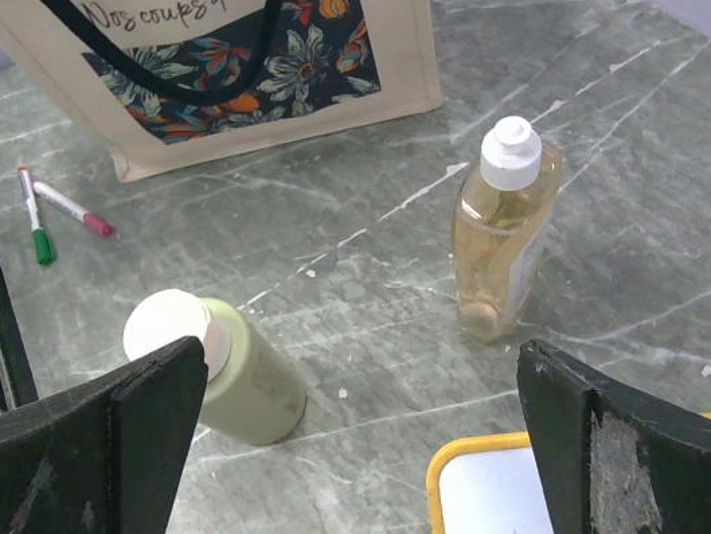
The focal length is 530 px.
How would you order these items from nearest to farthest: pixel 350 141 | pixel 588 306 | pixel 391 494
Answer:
pixel 391 494, pixel 588 306, pixel 350 141

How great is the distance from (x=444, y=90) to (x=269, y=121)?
0.585 feet

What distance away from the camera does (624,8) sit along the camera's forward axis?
1.781 feet

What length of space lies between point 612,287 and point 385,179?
221 millimetres

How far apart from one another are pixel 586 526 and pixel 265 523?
1.066 feet

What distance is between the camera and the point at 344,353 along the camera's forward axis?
424mm

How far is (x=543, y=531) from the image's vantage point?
237 millimetres

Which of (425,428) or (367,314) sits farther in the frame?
(367,314)

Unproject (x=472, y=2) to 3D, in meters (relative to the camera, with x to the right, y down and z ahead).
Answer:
(0.131, -0.297, 0.593)

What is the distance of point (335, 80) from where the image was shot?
0.512 m

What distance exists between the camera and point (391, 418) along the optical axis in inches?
15.43

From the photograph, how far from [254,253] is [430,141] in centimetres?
19.8

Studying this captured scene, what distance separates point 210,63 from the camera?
17.61 inches

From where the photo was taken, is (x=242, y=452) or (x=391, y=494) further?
(x=242, y=452)

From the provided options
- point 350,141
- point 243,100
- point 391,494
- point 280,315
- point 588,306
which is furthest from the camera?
point 350,141

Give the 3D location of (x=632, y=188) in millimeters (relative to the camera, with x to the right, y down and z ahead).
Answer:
(238, -67, 442)

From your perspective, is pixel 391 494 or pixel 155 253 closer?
pixel 391 494

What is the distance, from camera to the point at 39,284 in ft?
1.716

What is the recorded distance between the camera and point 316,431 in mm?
399

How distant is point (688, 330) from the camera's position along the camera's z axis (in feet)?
1.237

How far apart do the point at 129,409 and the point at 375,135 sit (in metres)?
0.458

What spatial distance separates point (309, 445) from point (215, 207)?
0.828ft

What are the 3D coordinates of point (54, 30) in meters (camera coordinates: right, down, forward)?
(-0.229, -0.180, 0.416)
